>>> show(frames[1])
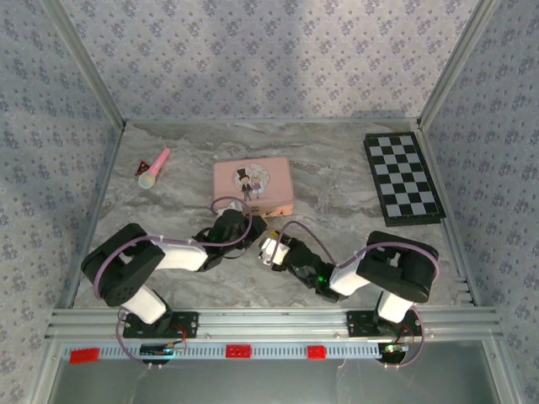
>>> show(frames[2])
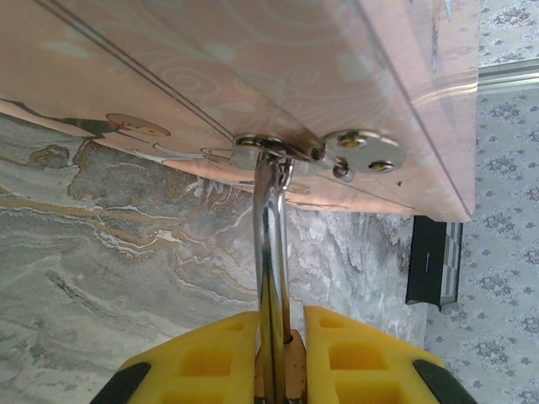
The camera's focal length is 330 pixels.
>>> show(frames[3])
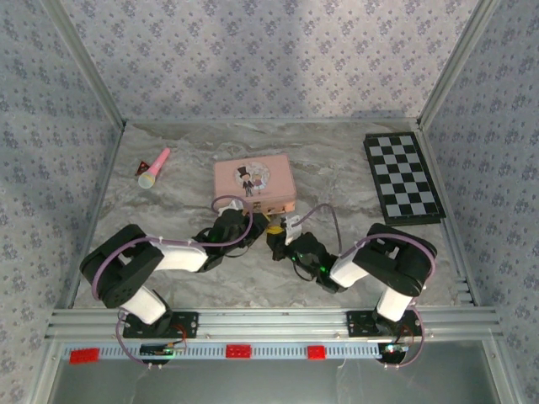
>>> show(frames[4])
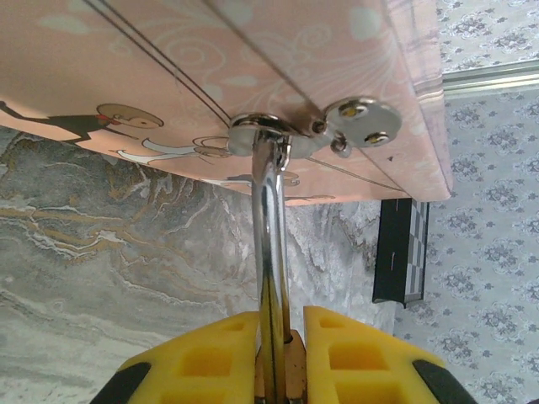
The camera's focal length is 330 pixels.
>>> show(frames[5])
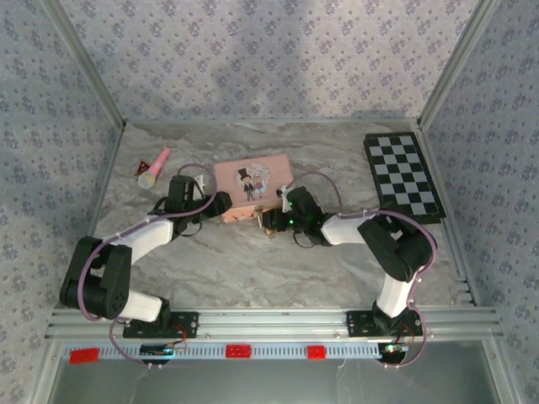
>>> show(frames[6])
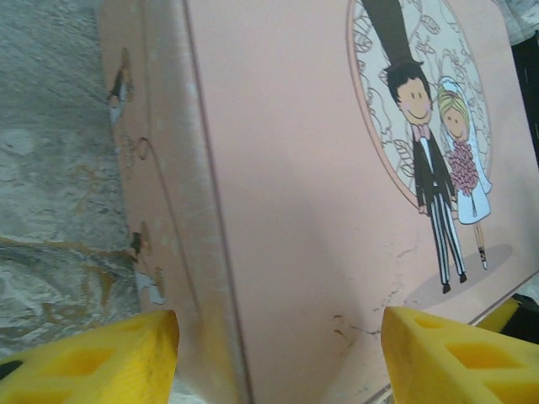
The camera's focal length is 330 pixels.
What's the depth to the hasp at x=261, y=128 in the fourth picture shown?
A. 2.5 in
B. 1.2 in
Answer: A.
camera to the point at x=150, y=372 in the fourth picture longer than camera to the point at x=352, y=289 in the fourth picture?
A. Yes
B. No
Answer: B.
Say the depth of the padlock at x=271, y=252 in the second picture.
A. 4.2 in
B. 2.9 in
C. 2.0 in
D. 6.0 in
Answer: B.
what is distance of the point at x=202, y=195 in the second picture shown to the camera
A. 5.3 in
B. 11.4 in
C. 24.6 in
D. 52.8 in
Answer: A.
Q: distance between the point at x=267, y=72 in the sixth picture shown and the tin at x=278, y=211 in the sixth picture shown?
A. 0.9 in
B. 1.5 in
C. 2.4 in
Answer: B.
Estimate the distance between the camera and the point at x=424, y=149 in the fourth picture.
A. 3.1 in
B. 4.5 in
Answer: A.
